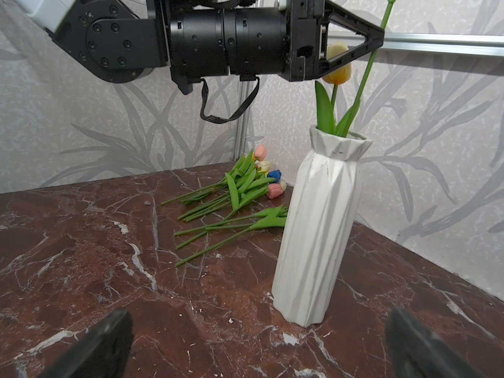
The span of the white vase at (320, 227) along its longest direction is 23.8 centimeters.
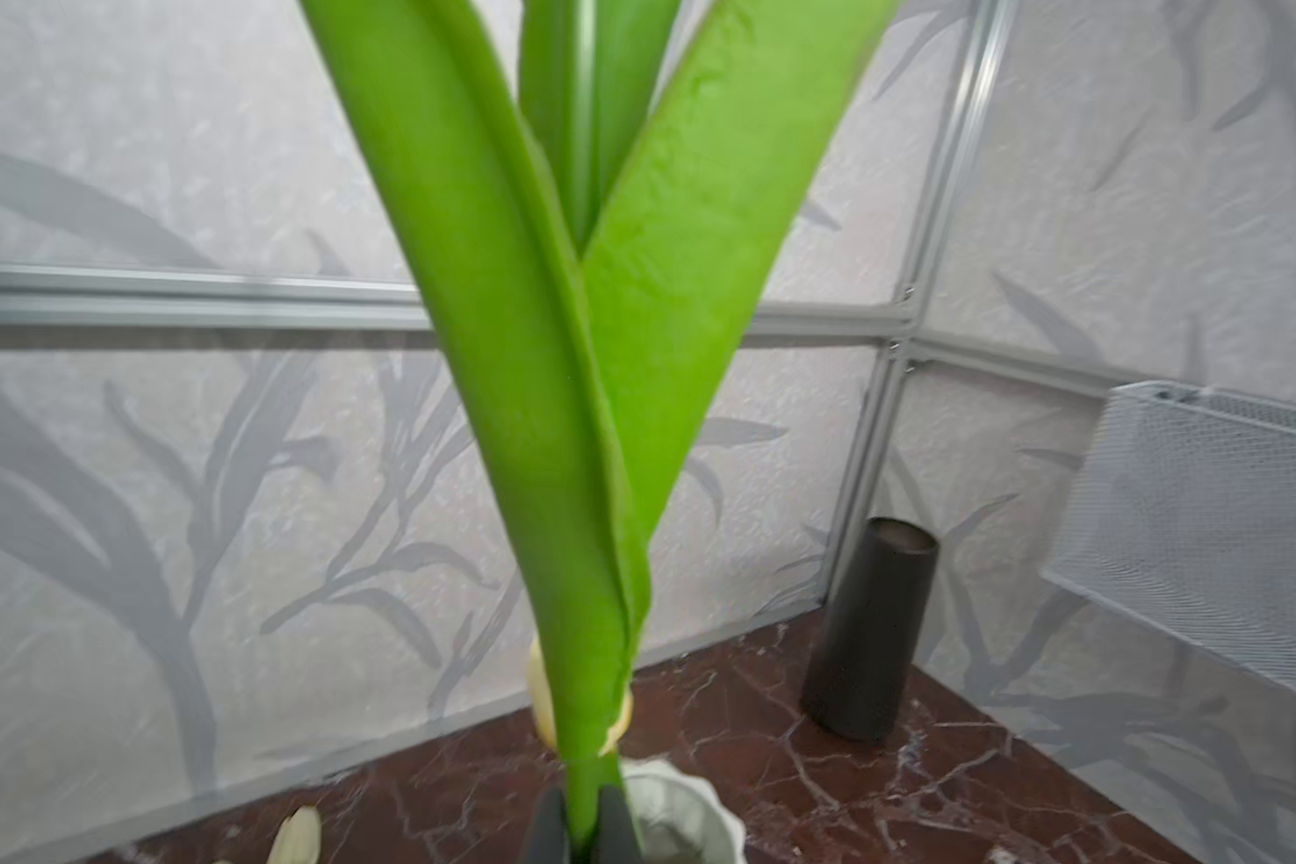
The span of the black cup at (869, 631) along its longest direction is 22.3 centimeters.
